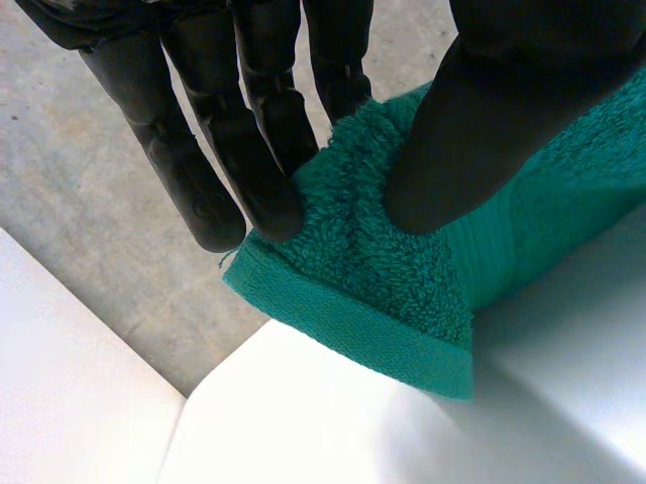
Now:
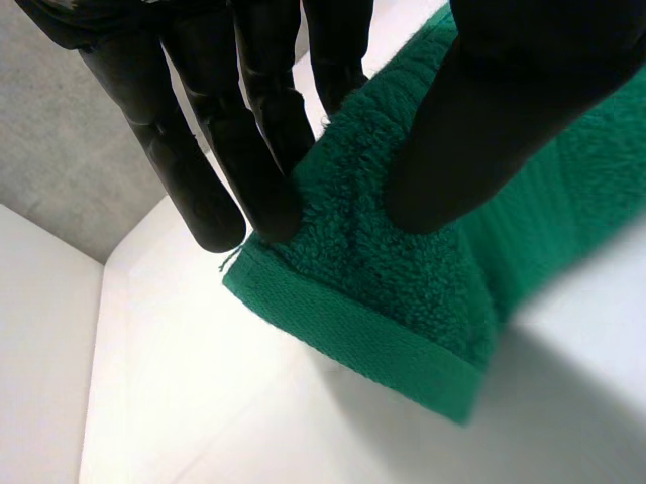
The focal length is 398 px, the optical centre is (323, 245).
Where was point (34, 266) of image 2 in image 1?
[113, 399]
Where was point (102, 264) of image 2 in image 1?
[185, 398]
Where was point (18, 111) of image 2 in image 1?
[140, 237]
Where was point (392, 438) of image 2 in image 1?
out of view
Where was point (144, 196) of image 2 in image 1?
[241, 327]
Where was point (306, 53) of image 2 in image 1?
hidden
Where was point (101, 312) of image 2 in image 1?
[167, 464]
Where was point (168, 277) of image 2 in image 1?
[242, 442]
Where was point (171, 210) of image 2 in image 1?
[263, 346]
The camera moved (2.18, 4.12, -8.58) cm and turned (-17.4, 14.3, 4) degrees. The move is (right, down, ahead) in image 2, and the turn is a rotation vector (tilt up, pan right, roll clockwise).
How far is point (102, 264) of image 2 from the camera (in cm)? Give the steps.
Same point in image 1: (185, 398)
Lens distortion: small
Corrected for the turn = (185, 398) rotated by (17.4, -14.3, -4) degrees = (84, 293)
Shift in y = 293 - 264 = 29 px
Pixels from centre = 293 - 245 = 48 px
Depth = (focal length * move down - pixels from centre * move ahead) / shift = (398 * 4.12 - 48 * (-8.58)) / 29 = (1639.76 - (-411.84)) / 29 = 2051.6 / 29 = 70.7 cm
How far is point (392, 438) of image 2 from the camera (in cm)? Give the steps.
Same point in image 1: out of view, so can't triangulate
Depth by eye ~ 19.6 cm
